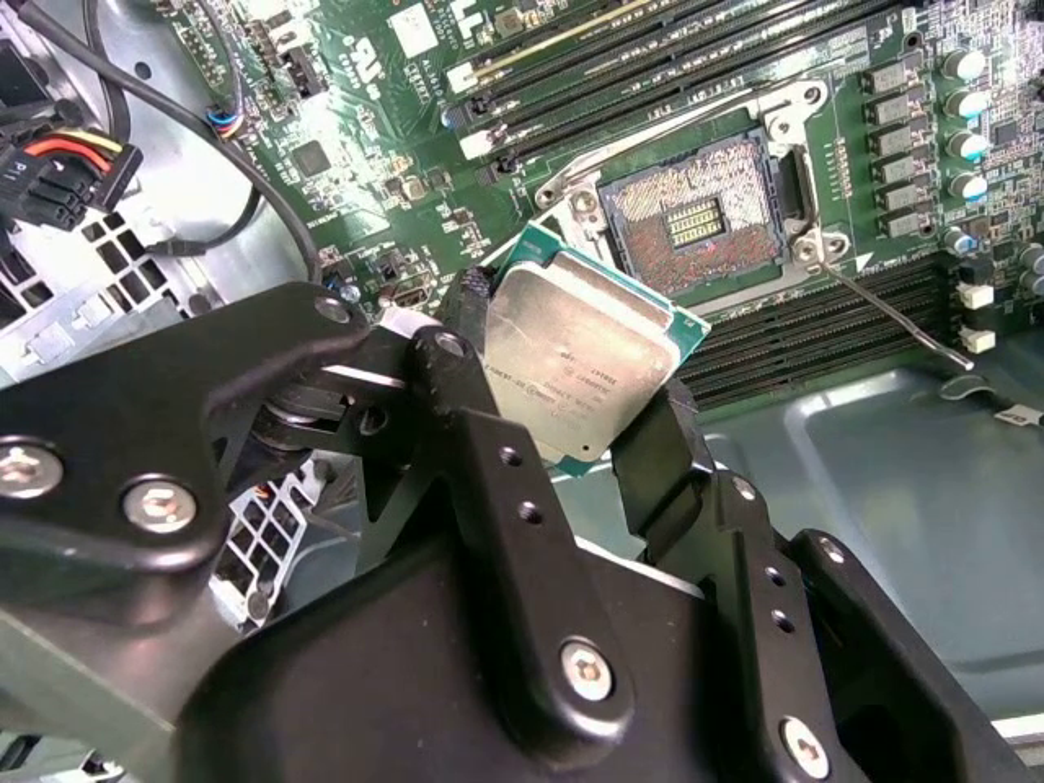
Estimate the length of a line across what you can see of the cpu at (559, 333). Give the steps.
Real size ≈ 4.7 cm
Edges: (490, 272), (644, 407)
Size in pixels = √((644 - 490)² + (407 - 272)²) = 205 px
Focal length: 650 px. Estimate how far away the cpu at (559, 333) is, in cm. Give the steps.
Depth = focal length × real size / size in pixels = 650 × 4.7 / 205 = 14.9 cm
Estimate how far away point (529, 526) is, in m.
0.081
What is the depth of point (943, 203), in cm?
22.9
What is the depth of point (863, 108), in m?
0.214
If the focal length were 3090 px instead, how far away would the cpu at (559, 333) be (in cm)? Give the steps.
Depth = focal length × real size / size in pixels = 3090 × 4.7 / 205 = 70.8 cm
